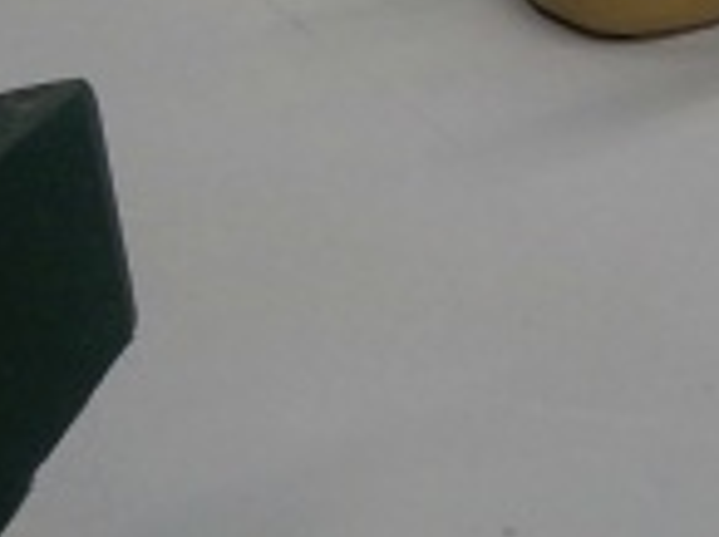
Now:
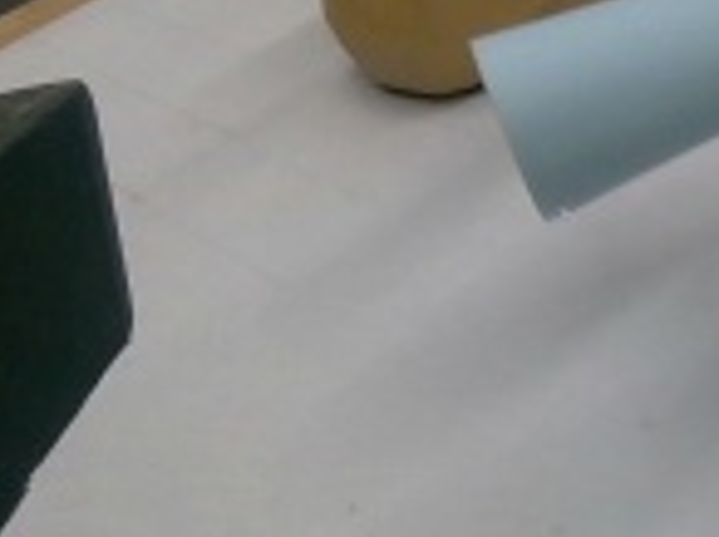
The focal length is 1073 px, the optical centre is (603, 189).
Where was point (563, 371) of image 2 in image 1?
[708, 275]
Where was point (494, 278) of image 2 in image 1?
[645, 189]
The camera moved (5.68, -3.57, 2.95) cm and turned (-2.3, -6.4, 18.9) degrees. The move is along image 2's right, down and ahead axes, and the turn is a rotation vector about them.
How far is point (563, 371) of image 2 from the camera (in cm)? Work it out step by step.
Same point in image 1: (708, 275)
Lens distortion: small
Corrected for the turn = (708, 275) rotated by (2.3, 6.4, -18.9) degrees = (844, 175)
Disparity in x = 844 - 563 = 281 px
Pixels from centre = 844 - 603 = 241 px
Depth = (focal length * move right - pixels from centre * move ahead) / disparity = (1073 * 5.68 - 241 * 2.95) / 281 = (6094.64 - 710.95) / 281 = 5383.69 / 281 = 19.2 cm
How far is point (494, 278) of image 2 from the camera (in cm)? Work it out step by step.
Same point in image 1: (645, 189)
Lens distortion: small
Corrected for the turn = (645, 189) rotated by (2.3, 6.4, -18.9) degrees = (755, 113)
Disparity in x = 755 - 494 = 261 px
Pixels from centre = 755 - 603 = 152 px
Depth = (focal length * move right - pixels from centre * move ahead) / disparity = (1073 * 5.68 - 152 * 2.95) / 261 = (6094.64 - 448.4) / 261 = 5646.24 / 261 = 21.6 cm
